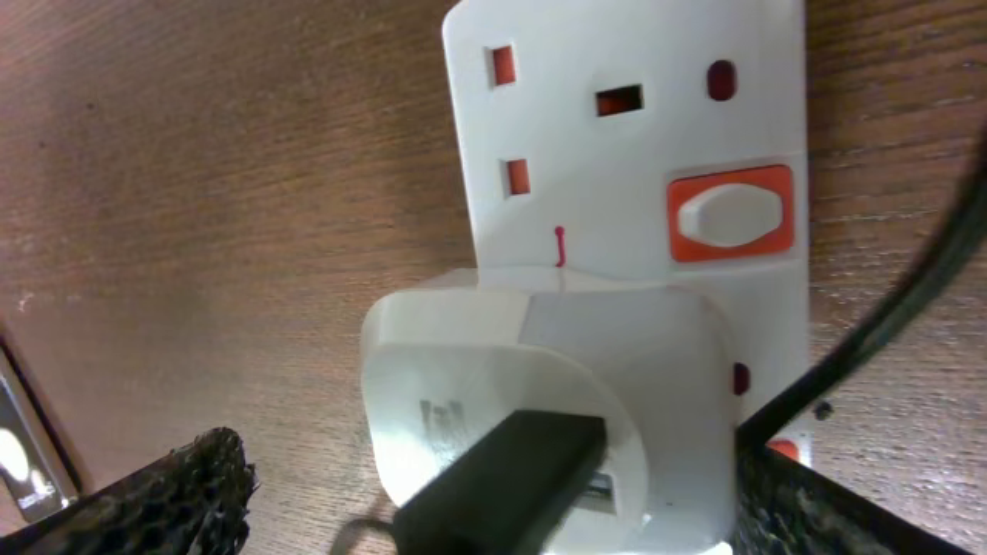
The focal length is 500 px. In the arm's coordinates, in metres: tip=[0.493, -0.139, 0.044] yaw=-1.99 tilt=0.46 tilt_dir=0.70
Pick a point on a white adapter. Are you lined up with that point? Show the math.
White adapter: pixel (628, 306)
Spot straight below the gripper: (563, 363)
Offset right in the picture ≈ 0.024 m
Offset up in the picture ≈ 0.034 m
Picture right, in the arm's axes = (cos(yaw), sin(yaw)) = (cos(-1.99), sin(-1.99)) = (-0.407, -0.913)
Picture up, in the arm's axes = (-sin(yaw), cos(yaw)) = (0.913, -0.407)
Move = offset right * picture right + offset up * picture up = 0.024 * (-0.407, -0.913) + 0.034 * (0.913, -0.407) = (0.021, -0.036) m
Target = tip + move = (0.493, -0.139) + (0.021, -0.036) = (0.514, -0.175) m
Length of the move = sqrt(0.021^2 + (-0.036)^2) = 0.042 m
Lined up (within 0.02 m)? 0.042 >= 0.02, so no
